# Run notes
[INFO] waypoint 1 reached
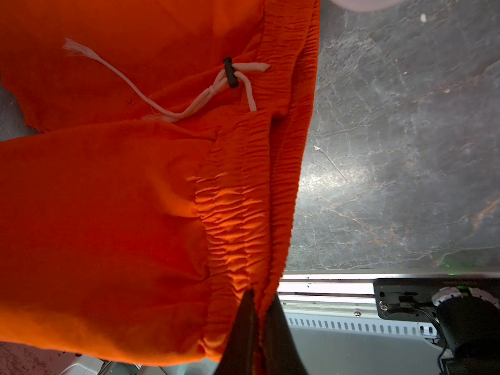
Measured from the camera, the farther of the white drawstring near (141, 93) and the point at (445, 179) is the white drawstring near (141, 93).
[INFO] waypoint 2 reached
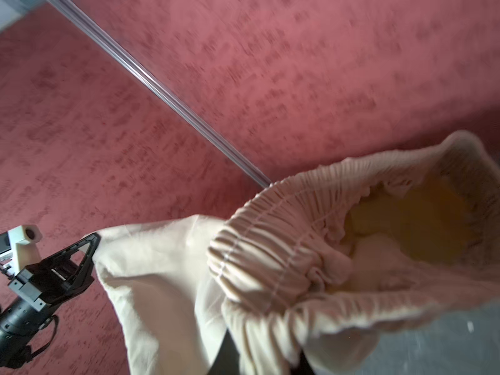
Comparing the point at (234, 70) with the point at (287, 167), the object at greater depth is the point at (287, 167).
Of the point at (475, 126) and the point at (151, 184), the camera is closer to the point at (475, 126).
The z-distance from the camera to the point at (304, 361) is 6.3 cm.
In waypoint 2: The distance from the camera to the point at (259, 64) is 48.0 cm.
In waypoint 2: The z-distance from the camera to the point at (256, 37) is 43.0 cm.
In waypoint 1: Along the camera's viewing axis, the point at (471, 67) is 17.7 cm out.
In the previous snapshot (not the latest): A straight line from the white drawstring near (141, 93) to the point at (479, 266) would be 47.7 cm long.
